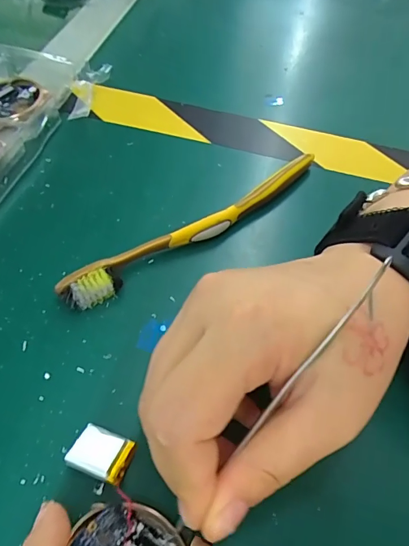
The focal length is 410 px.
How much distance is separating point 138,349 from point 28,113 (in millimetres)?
185

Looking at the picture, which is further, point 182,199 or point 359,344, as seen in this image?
point 182,199

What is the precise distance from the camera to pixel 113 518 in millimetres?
148

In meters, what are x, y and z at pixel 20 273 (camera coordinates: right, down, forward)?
(-0.098, 0.000, 0.218)

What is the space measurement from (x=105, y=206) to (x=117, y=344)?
0.09m

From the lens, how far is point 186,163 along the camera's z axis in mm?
278

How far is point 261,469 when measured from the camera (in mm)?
135

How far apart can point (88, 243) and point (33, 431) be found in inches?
4.02

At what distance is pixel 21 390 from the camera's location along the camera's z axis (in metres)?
0.18

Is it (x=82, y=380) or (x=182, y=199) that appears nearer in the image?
(x=82, y=380)

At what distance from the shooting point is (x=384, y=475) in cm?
18.7

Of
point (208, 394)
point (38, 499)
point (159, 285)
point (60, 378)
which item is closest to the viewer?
point (208, 394)

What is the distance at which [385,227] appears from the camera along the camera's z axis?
0.17 meters

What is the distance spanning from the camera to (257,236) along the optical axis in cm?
24.7

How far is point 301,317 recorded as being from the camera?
130 millimetres

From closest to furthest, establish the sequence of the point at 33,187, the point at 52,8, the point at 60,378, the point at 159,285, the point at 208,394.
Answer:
the point at 208,394 < the point at 60,378 < the point at 159,285 < the point at 33,187 < the point at 52,8

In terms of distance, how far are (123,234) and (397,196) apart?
0.15 metres

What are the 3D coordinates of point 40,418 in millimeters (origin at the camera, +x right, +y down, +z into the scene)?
(-71, 63, 178)

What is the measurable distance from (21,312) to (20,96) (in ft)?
0.57

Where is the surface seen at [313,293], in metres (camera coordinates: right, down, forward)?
(0.037, 0.007, 0.140)

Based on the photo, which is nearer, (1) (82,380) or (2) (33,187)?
(1) (82,380)

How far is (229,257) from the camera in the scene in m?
0.24
